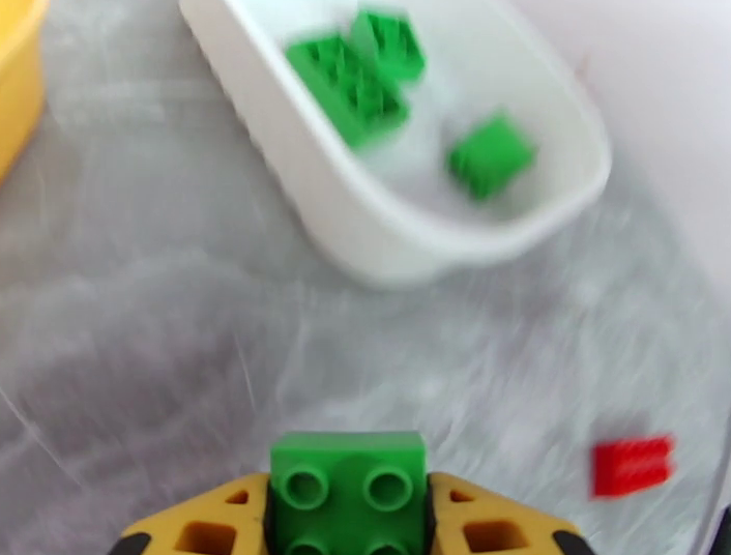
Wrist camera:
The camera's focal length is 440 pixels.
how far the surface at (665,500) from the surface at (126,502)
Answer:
32 cm
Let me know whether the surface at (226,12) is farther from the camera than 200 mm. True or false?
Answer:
false
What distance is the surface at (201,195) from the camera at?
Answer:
17 cm
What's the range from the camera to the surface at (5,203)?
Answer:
13 cm
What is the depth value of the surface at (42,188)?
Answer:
14 cm
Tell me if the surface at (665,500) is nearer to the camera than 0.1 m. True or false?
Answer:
false
